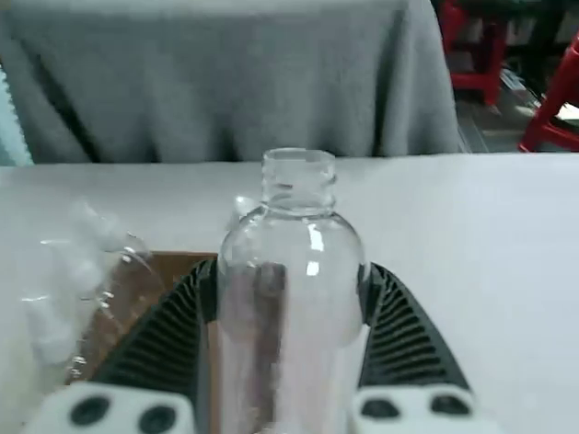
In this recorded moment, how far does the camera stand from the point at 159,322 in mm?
101

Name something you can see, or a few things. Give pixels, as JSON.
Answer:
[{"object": "clear bottle", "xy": [291, 234]}]

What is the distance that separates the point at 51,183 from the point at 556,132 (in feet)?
4.718

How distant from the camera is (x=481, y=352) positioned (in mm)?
356

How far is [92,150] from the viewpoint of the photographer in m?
0.579

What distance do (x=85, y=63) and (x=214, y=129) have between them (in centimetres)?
15.6

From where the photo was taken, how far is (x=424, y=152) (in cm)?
54.2

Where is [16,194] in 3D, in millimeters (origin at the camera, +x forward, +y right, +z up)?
(576, -372, 31)

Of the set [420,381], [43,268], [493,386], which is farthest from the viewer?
[43,268]

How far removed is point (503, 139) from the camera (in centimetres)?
158.9

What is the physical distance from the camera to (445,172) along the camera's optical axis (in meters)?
0.528

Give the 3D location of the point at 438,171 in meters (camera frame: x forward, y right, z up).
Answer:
(0.530, 0.192, 0.059)

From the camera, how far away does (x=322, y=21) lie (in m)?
0.413

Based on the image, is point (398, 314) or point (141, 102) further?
point (141, 102)

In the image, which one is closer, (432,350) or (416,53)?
(432,350)

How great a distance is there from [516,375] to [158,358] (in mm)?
343

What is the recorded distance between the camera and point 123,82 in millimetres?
482

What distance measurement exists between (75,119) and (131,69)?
0.125 m
